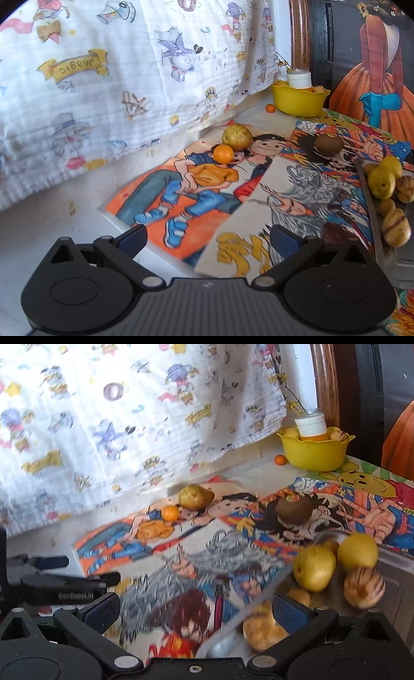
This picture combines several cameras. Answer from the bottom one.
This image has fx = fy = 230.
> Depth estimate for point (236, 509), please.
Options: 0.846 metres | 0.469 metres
0.469 metres
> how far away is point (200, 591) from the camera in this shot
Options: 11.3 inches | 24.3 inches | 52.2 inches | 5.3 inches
11.3 inches
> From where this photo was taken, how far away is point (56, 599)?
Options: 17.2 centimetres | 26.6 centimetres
17.2 centimetres
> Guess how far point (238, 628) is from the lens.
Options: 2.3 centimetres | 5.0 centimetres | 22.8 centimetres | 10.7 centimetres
22.8 centimetres
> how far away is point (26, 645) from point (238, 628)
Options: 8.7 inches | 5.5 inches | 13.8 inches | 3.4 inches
8.7 inches
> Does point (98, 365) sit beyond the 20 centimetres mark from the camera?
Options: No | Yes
Yes
